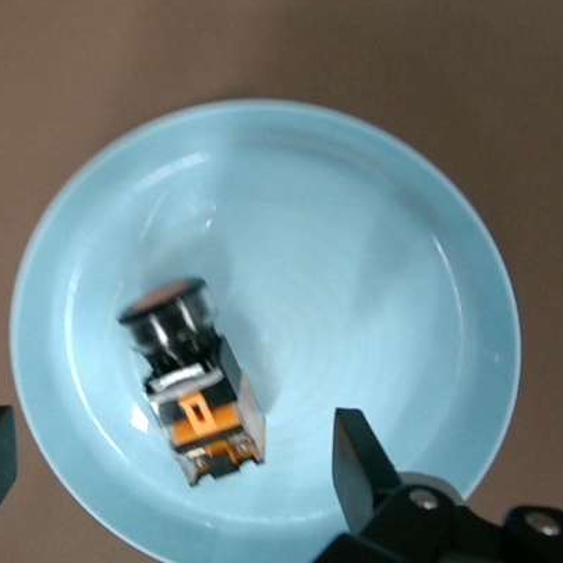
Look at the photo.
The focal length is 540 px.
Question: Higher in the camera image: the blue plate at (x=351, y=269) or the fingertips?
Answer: The blue plate at (x=351, y=269).

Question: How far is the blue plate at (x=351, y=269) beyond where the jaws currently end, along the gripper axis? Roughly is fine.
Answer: About 0.04 m.

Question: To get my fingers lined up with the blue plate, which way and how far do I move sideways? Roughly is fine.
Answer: Right 0.06 m.

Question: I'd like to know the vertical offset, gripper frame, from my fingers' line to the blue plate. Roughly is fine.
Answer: Up 0.05 m.

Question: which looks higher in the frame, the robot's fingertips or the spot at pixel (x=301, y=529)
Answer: The robot's fingertips.

